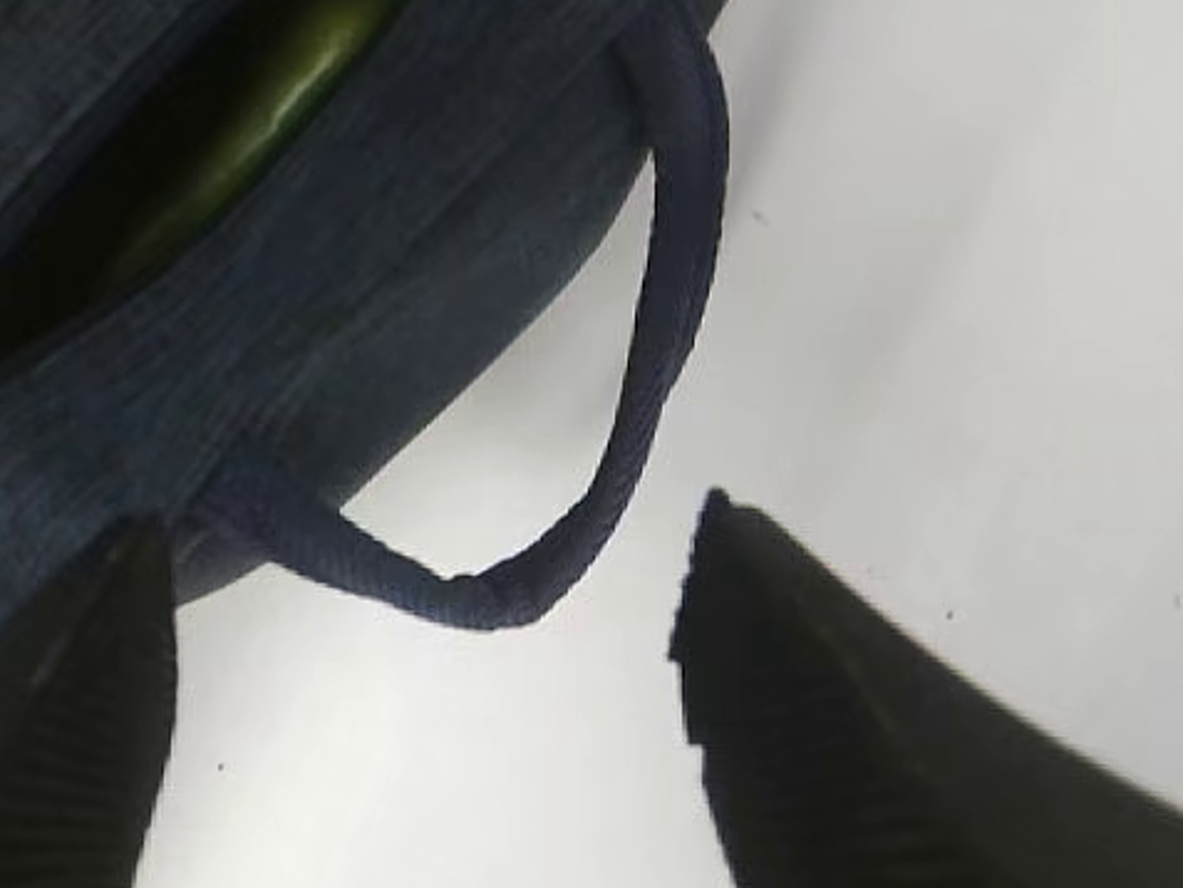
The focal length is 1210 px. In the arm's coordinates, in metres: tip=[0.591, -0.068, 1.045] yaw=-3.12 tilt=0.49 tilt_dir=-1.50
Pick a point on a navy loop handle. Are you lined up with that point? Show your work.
Navy loop handle: pixel (266, 509)
Spot straight below the gripper: (434, 473)
Offset right in the image ≈ -0.027 m
Offset up in the image ≈ 0.003 m
Image right, in the arm's axes = (cos(yaw), sin(yaw)) = (cos(-3.12), sin(-3.12)) = (-1.000, -0.022)
Image up, in the arm's axes = (-sin(yaw), cos(yaw)) = (0.022, -1.000)
Move = offset right × image right + offset up × image up = -0.027 × (-1.000, -0.022) + 0.003 × (0.022, -1.000) = (0.027, -0.002) m
Goal = tip + move = (0.591, -0.068) + (0.027, -0.002) = (0.618, -0.070) m
Distance to move = √(0.027² + (-0.002)²) = 0.027 m
Lined up (within 0.02 m)? 0.027 ≥ 0.02, so no
